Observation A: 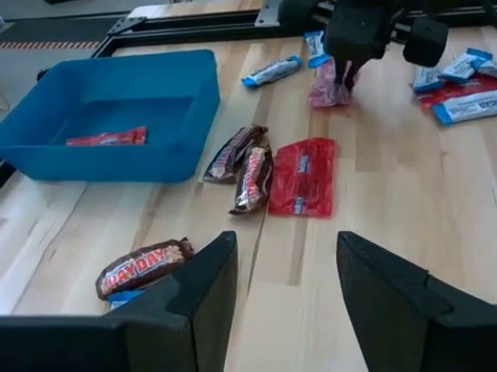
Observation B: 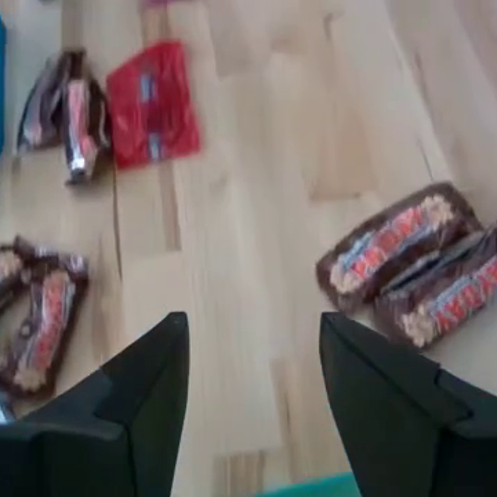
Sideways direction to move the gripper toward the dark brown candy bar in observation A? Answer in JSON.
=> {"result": "left"}
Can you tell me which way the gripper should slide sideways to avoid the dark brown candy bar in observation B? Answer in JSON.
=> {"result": "left"}
